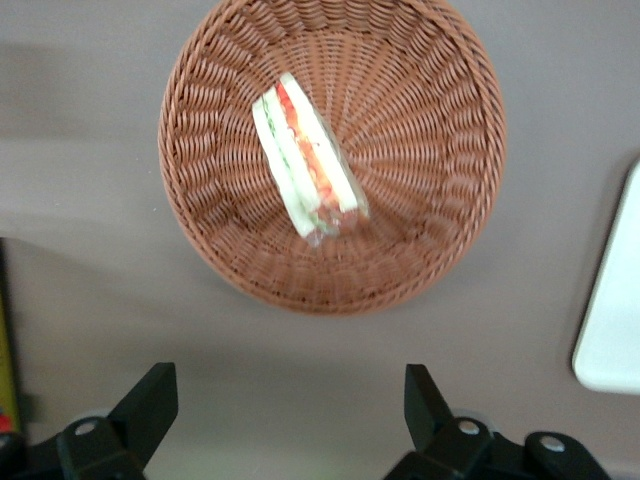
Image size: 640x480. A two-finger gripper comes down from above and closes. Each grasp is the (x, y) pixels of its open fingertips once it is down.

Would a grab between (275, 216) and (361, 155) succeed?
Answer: Yes

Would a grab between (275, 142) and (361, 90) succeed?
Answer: No

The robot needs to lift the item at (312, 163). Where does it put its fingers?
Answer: [[272, 201], [355, 160]]

